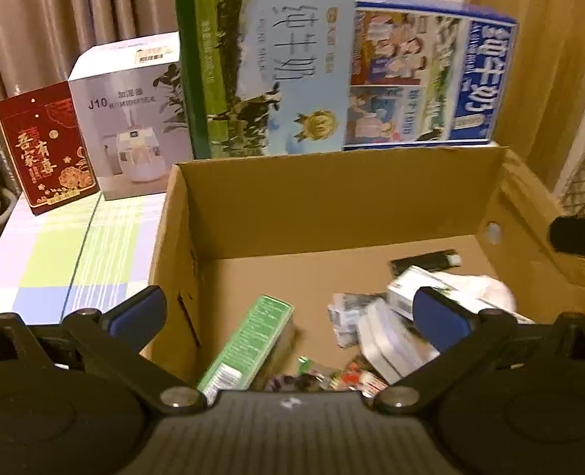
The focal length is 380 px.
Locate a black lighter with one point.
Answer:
[424,263]

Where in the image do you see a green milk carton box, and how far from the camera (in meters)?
(265,66), 0.395 meters

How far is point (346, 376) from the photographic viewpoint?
29.5 cm

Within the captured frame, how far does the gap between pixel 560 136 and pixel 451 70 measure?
573mm

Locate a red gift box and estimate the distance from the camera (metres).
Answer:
[49, 151], 0.403 metres

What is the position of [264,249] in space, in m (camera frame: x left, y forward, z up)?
(0.030, 0.400, -0.012)

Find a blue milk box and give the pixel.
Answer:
(431, 76)

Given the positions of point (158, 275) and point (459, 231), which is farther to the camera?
point (459, 231)

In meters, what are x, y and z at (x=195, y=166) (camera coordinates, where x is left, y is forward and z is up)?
(0.084, 0.311, 0.060)

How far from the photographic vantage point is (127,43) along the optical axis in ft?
1.33

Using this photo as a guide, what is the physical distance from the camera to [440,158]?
1.108ft

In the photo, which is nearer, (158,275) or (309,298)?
(158,275)

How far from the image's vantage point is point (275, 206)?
35.6cm

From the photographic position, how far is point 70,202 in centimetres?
46.4

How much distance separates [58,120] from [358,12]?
40.5 centimetres

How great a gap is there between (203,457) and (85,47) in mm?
1412

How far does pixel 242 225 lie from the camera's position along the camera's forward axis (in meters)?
0.37

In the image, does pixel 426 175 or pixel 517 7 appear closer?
pixel 426 175

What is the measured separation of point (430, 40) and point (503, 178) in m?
0.23

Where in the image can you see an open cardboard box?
[331, 191]

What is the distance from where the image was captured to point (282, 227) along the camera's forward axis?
0.38m

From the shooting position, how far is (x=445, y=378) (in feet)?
0.22

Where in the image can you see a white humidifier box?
(130,121)
